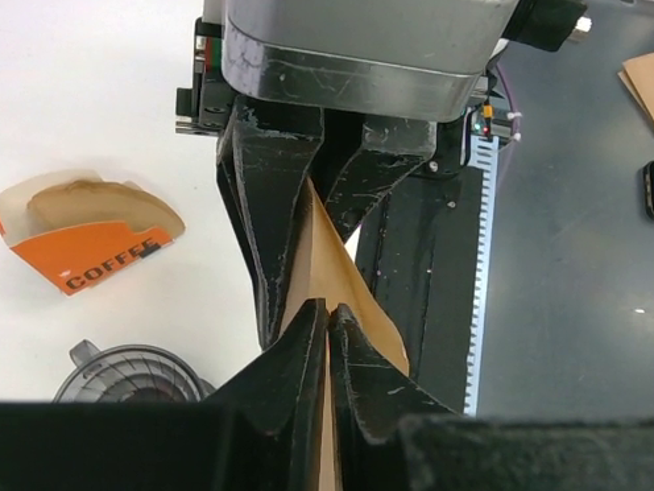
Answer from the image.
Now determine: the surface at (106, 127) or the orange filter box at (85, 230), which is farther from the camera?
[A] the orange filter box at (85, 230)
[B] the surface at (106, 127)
B
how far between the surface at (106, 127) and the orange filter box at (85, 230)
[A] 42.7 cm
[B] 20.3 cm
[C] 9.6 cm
B
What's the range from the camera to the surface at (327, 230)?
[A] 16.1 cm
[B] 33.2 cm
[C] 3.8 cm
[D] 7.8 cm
A
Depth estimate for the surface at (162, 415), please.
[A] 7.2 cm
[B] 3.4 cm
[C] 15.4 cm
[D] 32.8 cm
B
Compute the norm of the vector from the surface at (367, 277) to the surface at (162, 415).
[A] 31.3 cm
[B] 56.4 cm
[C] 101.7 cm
B
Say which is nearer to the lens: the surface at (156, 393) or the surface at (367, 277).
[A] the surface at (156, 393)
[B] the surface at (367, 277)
A
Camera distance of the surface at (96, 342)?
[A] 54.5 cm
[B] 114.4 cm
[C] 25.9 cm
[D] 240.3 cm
A
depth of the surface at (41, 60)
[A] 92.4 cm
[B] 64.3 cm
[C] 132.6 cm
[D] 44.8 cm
B
